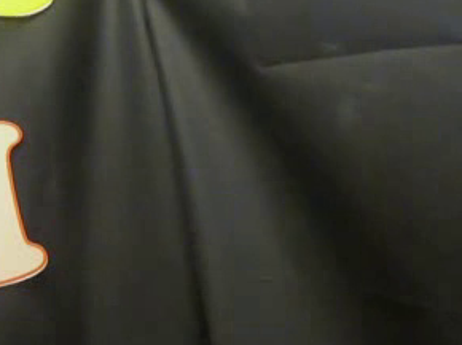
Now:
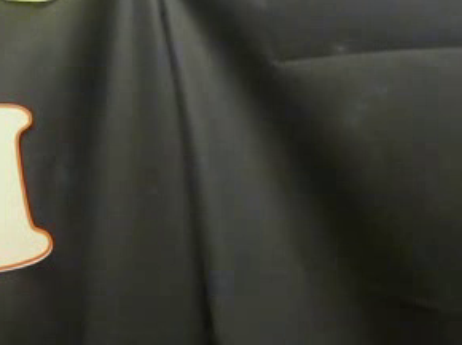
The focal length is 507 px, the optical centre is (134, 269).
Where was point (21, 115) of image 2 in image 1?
[11, 131]
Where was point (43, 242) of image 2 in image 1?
[38, 256]
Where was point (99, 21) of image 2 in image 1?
[84, 33]
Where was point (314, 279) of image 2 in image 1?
[307, 283]
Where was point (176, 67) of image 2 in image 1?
[161, 76]
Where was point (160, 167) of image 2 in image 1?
[150, 177]
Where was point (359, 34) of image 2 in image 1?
[341, 36]
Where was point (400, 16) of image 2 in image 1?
[381, 17]
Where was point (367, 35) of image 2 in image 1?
[349, 38]
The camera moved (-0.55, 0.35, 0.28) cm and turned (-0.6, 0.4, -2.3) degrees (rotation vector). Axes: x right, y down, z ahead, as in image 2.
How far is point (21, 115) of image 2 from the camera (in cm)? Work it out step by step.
Same point in image 1: (11, 131)
Lens distortion: too large to triangulate
Depth ≈ 31.7 cm
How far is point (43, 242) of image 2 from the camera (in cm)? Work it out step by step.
Same point in image 1: (38, 256)
Lens distortion: too large to triangulate
Depth ≈ 33.1 cm
